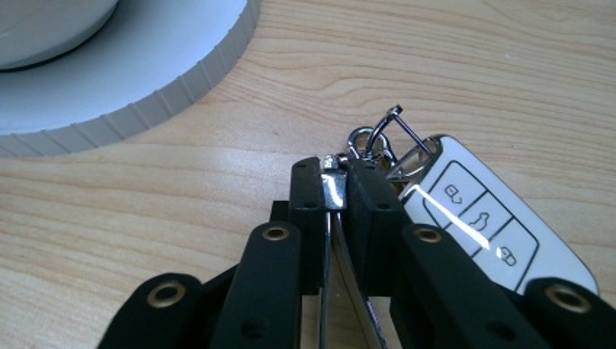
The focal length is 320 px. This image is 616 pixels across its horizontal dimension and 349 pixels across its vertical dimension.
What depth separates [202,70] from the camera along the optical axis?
12.5cm

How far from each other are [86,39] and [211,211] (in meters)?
0.09

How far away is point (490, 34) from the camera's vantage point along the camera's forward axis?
15.1 cm

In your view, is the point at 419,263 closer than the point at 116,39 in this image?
Yes

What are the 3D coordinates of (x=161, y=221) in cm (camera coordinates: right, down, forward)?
(-5.1, 1.7, 11.0)

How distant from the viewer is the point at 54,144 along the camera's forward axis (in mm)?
116

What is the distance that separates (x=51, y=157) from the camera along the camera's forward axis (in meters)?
0.12

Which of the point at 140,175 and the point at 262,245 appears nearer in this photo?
the point at 262,245

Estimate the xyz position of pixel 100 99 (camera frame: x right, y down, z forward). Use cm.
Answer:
(-7.6, -2.7, 11.5)

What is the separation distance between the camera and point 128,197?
11.4 cm

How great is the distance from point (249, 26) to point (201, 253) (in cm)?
10.1

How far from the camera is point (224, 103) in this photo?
132mm

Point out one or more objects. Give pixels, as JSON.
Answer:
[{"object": "car key", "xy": [475, 221]}]

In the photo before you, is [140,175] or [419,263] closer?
[419,263]

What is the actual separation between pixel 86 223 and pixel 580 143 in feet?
0.62

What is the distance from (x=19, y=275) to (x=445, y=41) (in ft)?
0.63

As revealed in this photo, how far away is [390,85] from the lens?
0.14 m

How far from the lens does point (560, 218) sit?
4.42 inches
